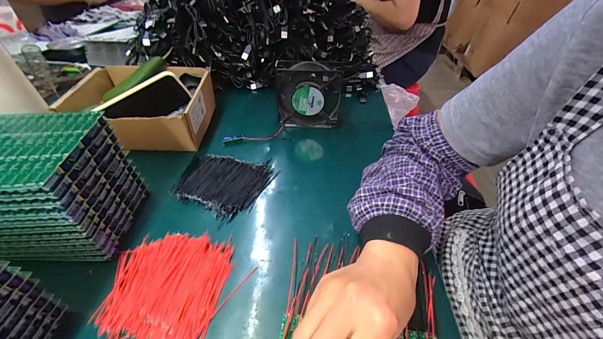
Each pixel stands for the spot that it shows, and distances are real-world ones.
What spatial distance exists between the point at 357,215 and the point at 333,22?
431 mm

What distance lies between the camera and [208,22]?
0.568 metres

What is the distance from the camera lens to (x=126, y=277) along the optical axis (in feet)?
1.022

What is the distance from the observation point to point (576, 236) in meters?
0.181

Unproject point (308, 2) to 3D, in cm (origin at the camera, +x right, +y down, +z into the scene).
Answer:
(1.3, -32.1, 50.1)

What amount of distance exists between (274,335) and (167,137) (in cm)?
35.5

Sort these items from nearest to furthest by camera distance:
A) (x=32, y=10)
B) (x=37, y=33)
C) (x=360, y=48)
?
(x=360, y=48)
(x=37, y=33)
(x=32, y=10)

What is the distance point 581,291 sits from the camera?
18.2cm

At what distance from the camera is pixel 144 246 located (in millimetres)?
337

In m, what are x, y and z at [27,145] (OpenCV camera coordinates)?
(-0.286, -0.025, 0.273)

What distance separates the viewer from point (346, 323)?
0.196 metres

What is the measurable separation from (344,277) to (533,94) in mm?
241

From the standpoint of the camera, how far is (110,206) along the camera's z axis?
0.331 m

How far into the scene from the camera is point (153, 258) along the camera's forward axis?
0.322m

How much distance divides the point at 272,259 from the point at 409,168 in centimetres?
20.8

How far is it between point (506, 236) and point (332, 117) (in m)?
0.341

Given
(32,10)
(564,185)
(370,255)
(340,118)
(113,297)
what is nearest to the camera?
(564,185)

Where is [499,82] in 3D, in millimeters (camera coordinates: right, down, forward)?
(199, -88, 262)

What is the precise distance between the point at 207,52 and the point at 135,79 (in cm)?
15.0

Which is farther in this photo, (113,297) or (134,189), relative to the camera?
(134,189)

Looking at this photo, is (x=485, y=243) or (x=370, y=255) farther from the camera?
(x=485, y=243)

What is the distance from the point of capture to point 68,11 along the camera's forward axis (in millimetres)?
1219

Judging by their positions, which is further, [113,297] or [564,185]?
[113,297]
